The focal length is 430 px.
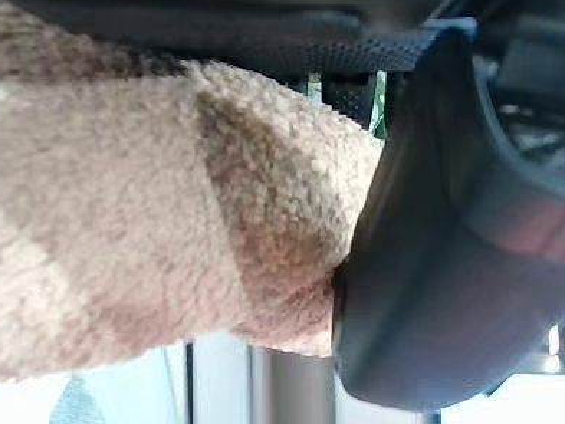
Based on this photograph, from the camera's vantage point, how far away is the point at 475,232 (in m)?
0.053

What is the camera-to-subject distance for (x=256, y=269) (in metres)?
0.075

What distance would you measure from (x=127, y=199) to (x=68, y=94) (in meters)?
0.019

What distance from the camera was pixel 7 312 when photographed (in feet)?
0.219

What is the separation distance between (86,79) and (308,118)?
3.7cm

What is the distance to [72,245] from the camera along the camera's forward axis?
0.223 ft

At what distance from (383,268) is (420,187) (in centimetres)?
1.5

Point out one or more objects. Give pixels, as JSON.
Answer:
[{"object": "cloth", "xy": [35, 245]}]

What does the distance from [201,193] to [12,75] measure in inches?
1.30

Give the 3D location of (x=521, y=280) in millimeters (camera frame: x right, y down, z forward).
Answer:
(32, 9, 58)

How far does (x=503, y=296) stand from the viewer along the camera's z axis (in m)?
0.060

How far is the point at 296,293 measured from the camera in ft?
0.269

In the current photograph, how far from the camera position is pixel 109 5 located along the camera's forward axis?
0.189 ft

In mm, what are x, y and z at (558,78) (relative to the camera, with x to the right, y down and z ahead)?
(33, -16, 50)

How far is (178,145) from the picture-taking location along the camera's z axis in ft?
0.229
